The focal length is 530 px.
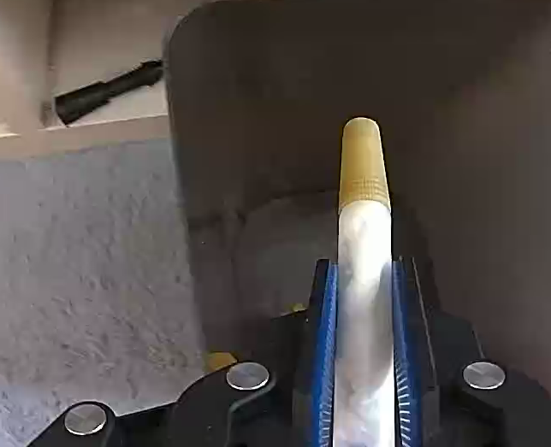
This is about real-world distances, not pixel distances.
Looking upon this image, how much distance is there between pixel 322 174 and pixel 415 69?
0.184 ft

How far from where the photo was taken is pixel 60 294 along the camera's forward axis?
37.5 cm

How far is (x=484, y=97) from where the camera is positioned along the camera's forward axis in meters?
0.186

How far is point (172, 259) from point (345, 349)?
0.960ft

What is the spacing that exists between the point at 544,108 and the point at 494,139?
29 mm

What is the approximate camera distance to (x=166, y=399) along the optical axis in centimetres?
36.7

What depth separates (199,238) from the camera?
165 mm

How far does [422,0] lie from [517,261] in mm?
110

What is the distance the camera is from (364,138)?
5.51 inches

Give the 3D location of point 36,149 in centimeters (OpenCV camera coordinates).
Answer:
(-18.8, -5.0, 37.9)

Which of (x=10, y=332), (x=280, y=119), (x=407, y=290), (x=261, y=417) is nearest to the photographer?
(x=261, y=417)

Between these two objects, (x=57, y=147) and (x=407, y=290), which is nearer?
(x=407, y=290)

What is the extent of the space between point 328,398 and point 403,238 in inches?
3.91

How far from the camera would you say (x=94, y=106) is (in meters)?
0.358

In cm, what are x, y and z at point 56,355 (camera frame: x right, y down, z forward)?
(-16.7, 10.3, 36.6)

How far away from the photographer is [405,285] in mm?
106

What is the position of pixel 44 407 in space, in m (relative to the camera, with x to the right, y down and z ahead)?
(-0.179, 0.143, 0.357)

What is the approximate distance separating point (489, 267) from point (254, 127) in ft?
0.311

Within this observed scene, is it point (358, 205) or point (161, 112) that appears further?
point (161, 112)

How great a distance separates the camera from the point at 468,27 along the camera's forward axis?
0.628ft

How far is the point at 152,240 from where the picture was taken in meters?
0.389

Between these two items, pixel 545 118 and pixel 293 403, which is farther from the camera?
pixel 545 118

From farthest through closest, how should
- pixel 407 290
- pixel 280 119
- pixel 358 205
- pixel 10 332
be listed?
pixel 10 332 → pixel 280 119 → pixel 358 205 → pixel 407 290
